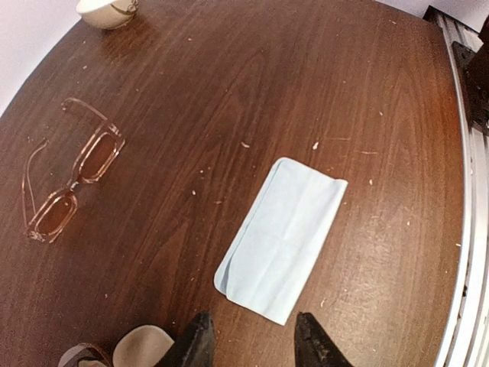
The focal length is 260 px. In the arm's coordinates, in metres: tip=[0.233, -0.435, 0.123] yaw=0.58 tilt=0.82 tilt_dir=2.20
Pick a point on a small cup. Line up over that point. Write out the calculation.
Small cup: at (105, 14)
Where the gripper would land: (260, 308)
Error right in the image ≈ -0.232 m
Error up in the image ≈ 0.376 m
Image right, in the arm's axes = (cos(yaw), sin(yaw)) = (cos(0.58), sin(0.58)) = (0.836, 0.548)
Image up, in the arm's axes = (-sin(yaw), cos(yaw)) = (-0.548, 0.836)
Move = error right * image right + error up * image up = -0.232 * (0.836, 0.548) + 0.376 * (-0.548, 0.836) = (-0.400, 0.187) m
Target = tip + move = (0.233, -0.435) + (-0.400, 0.187) = (-0.167, -0.248) m
Distance to move = sqrt((-0.400)^2 + 0.187^2) = 0.442 m
Lined up before moving (within 0.02 m)? 0.442 >= 0.02, so no
